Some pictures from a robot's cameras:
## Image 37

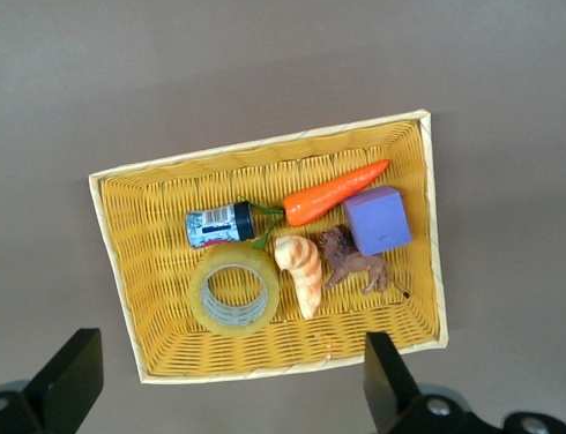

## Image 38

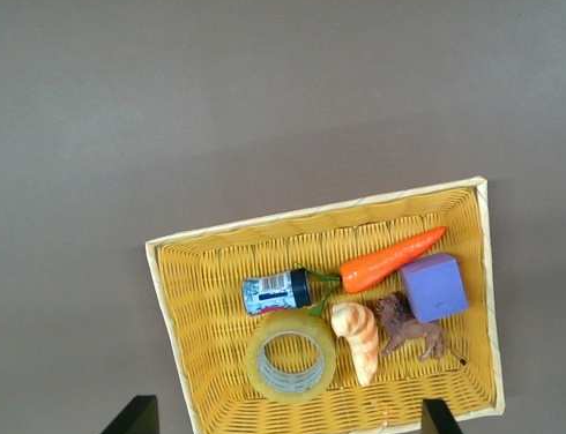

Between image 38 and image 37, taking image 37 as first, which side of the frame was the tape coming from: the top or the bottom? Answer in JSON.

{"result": "the top"}

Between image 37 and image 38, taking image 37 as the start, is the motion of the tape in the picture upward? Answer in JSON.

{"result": "no"}

